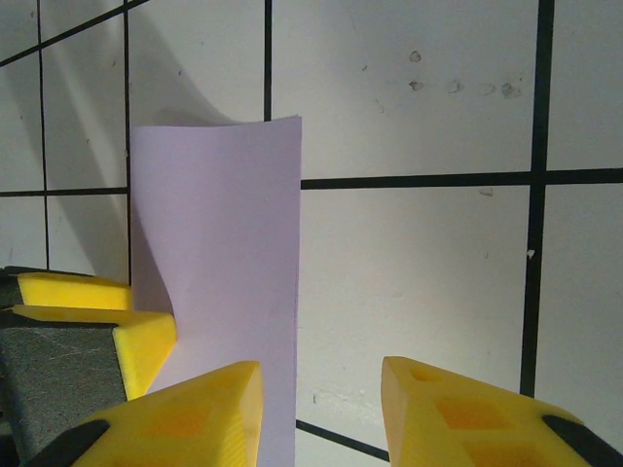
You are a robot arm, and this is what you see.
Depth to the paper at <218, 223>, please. Roughly 18.0cm from the viewpoint.
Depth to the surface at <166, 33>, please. Roughly 19.2cm from the viewpoint.
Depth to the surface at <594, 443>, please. Roughly 5.6cm from the viewpoint.
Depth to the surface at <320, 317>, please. Roughly 15.3cm from the viewpoint.
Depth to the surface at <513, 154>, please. Roughly 11.4cm from the viewpoint.
